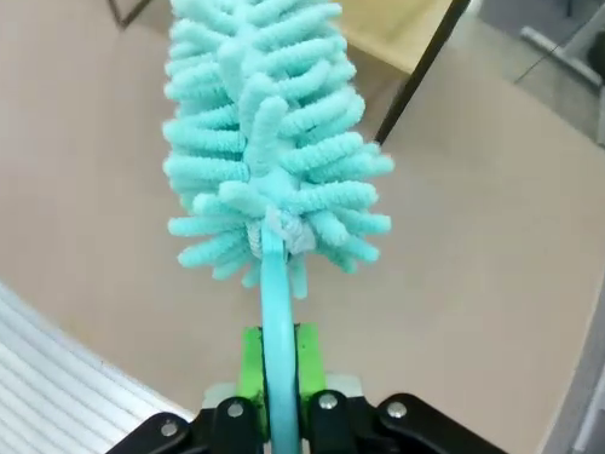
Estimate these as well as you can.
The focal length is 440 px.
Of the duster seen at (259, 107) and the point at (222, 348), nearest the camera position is the duster seen at (259, 107).
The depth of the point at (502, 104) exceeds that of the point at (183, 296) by 98 millimetres.
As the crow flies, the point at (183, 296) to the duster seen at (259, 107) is 389 millimetres.
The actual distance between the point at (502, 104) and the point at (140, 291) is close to 546 millimetres.
